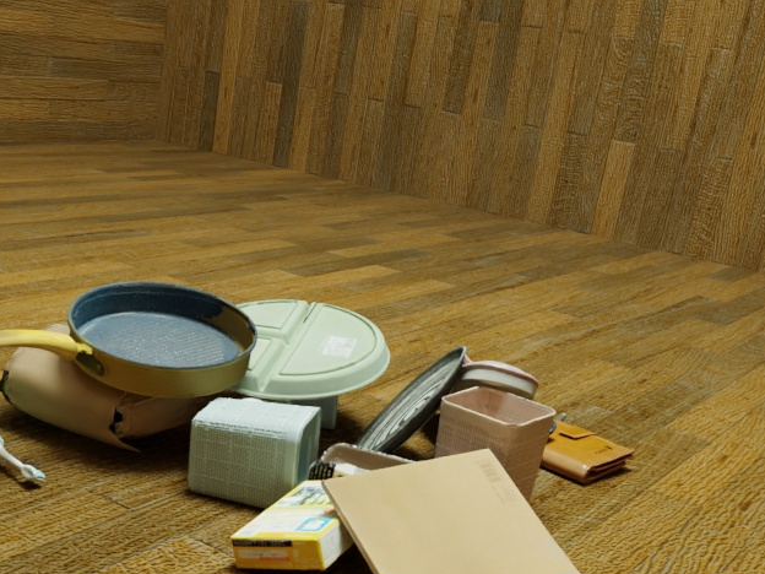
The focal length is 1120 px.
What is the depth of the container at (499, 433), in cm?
112.7
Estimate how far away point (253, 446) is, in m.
1.054
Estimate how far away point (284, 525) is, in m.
0.964
